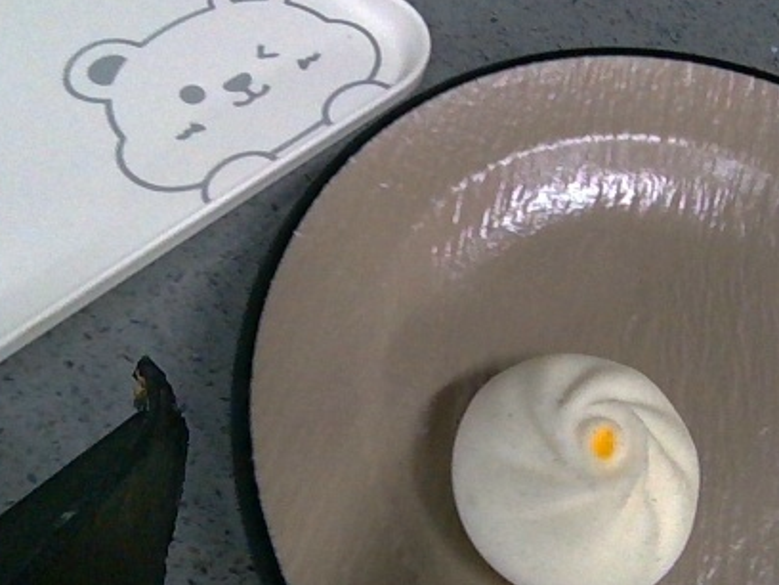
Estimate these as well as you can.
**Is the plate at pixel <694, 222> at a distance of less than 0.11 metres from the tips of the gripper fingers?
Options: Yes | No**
No

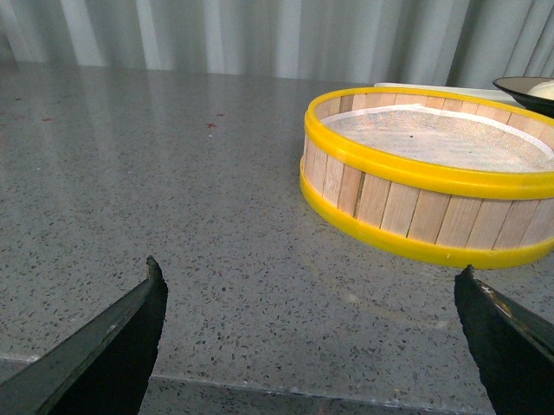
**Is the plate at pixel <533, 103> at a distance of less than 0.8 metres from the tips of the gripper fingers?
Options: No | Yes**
Yes

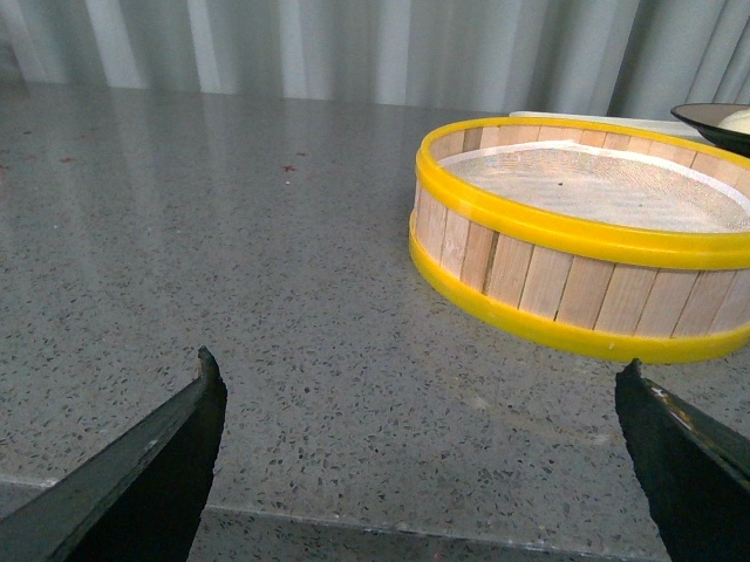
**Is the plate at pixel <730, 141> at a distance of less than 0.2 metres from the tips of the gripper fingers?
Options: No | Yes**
No

